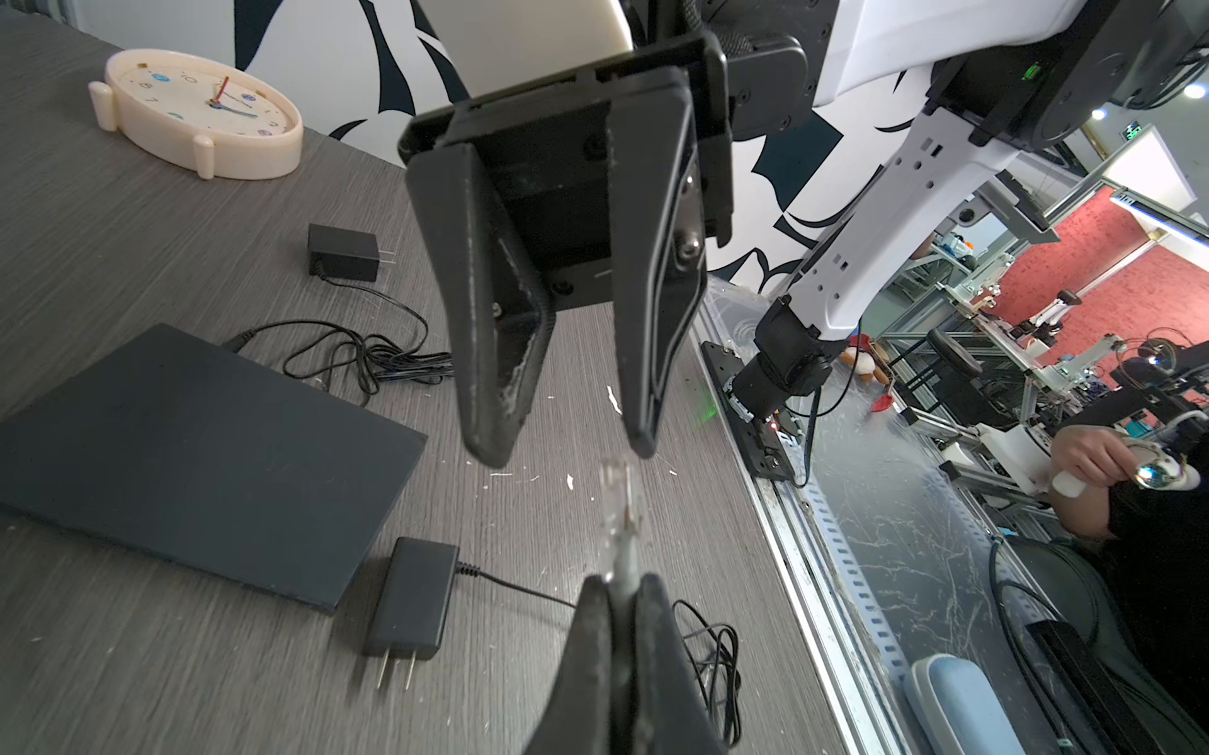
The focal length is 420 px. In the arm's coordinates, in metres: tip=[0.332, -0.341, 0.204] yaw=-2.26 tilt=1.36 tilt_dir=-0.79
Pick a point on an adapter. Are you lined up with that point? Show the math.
Adapter: pixel (342, 250)
Where the gripper would land if it went straight down: below the picture
Offset right in the picture ≈ -0.176 m
Offset up in the picture ≈ 0.288 m
Picture right, in the arm's axes = (cos(yaw), sin(yaw)) = (cos(-2.26), sin(-2.26)) = (-0.636, -0.772)
Picture up, in the arm's axes = (-sin(yaw), cos(yaw)) = (0.772, -0.636)
Move = offset right · picture right + offset up · picture up = -0.176 · (-0.636, -0.772) + 0.288 · (0.772, -0.636) = (0.334, -0.047) m
New position = tip + move = (0.332, -0.341) + (0.334, -0.047) = (0.666, -0.388) m
Length of the move = √(0.334² + (-0.047)²) = 0.337 m
Lined up (within 0.02 m)? 0.337 ≥ 0.02, so no
